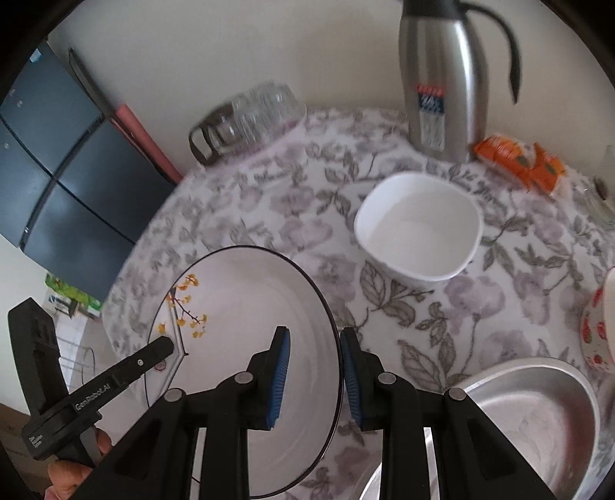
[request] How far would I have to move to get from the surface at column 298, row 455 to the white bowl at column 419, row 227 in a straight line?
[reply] 24.4 centimetres
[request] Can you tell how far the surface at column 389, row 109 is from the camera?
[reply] 37.8 centimetres
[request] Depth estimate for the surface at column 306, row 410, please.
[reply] 12.7 centimetres
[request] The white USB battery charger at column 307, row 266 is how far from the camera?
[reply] No white USB battery charger in view
